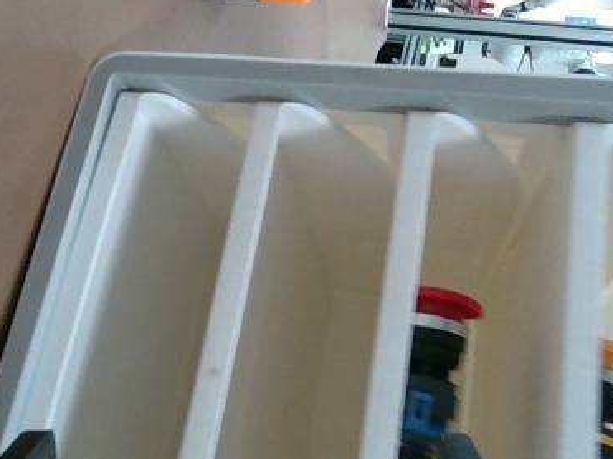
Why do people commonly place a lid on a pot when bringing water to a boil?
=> A lid traps heat and steam, which helps the water boil faster.
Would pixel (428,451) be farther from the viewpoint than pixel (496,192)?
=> No.
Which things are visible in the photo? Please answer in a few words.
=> Divided container, red-topped object, partly visible orange-topped object, metal rail
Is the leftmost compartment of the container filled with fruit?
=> No, it is not.
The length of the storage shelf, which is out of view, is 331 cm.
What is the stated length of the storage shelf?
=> The stated length of the storage shelf is 331 cm.
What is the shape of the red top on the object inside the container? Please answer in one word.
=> Round
